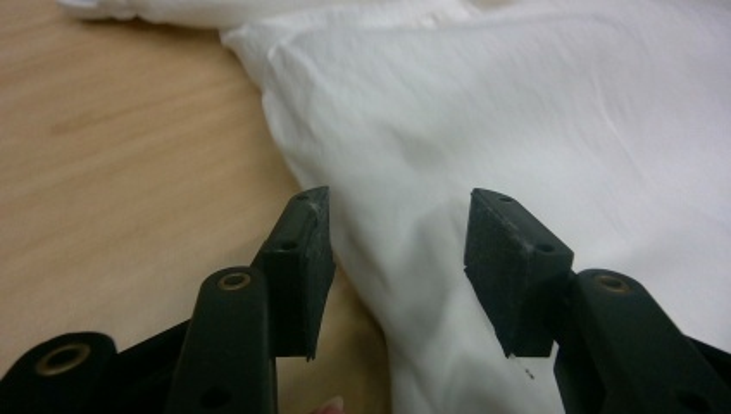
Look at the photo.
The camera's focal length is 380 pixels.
Query: i need the depth for the spot at (599, 23)
Result: About 21.0 cm
Query: What's the camera depth reading for the spot at (178, 163)?
Result: About 15.0 cm
Query: distance from camera to the spot at (128, 154)?
Result: About 15.0 cm
Query: Judging from the image, how far is the spot at (128, 154) from the spot at (599, 23)?
Result: About 24.9 cm
Query: Give me the range from the camera to the spot at (192, 261).
Result: About 13.2 cm
